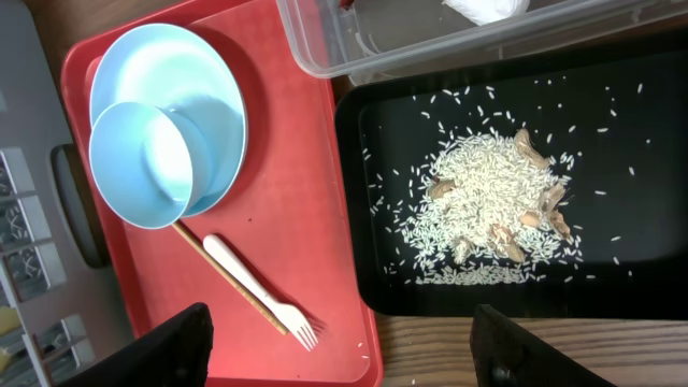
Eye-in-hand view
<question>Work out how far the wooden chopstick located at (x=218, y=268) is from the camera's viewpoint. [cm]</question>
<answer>36.7</answer>
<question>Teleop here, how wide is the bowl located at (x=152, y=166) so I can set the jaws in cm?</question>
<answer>12.0</answer>
